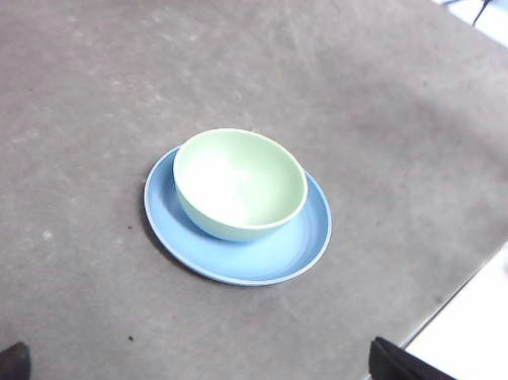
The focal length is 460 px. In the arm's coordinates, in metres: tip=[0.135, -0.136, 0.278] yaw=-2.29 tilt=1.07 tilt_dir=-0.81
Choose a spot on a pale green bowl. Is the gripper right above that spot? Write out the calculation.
Pale green bowl: at (240, 182)
Spot straight below the gripper: below the picture
Offset right in the picture ≈ 0.077 m
Offset up in the picture ≈ 0.328 m
Picture right, in the arm's axes = (cos(yaw), sin(yaw)) = (cos(-2.29), sin(-2.29)) = (-0.659, -0.752)
Picture up, in the arm's axes = (-sin(yaw), cos(yaw)) = (0.752, -0.659)
Move = offset right × picture right + offset up × picture up = 0.077 × (-0.659, -0.752) + 0.328 × (0.752, -0.659) = (0.196, -0.274) m
Goal = tip + move = (0.135, -0.136) + (0.196, -0.274) = (0.331, -0.410) m
Length of the move = √(0.196² + (-0.274)²) = 0.337 m
Lined up (within 0.02 m)? 0.337 ≥ 0.02, so no
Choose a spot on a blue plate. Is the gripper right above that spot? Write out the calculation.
Blue plate: at (269, 260)
Spot straight below the gripper: below the picture
Offset right in the picture ≈ 0.104 m
Offset up in the picture ≈ 0.228 m
Picture right, in the arm's axes = (cos(yaw), sin(yaw)) = (cos(-2.29), sin(-2.29)) = (-0.659, -0.752)
Picture up, in the arm's axes = (-sin(yaw), cos(yaw)) = (0.752, -0.659)
Move = offset right × picture right + offset up × picture up = 0.104 × (-0.659, -0.752) + 0.228 × (0.752, -0.659) = (0.103, -0.228) m
Goal = tip + move = (0.135, -0.136) + (0.103, -0.228) = (0.238, -0.364) m
Length of the move = √(0.103² + (-0.228)²) = 0.250 m
Lined up (within 0.02 m)? 0.250 ≥ 0.02, so no
